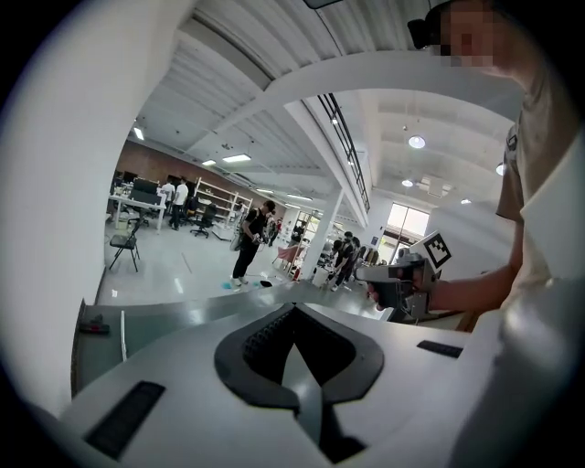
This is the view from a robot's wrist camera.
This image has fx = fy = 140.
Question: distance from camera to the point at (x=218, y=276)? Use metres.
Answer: 2.50 m

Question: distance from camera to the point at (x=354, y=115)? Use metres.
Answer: 3.16 m

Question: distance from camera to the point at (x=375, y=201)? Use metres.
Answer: 7.13 m

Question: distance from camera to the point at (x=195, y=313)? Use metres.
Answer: 1.11 m

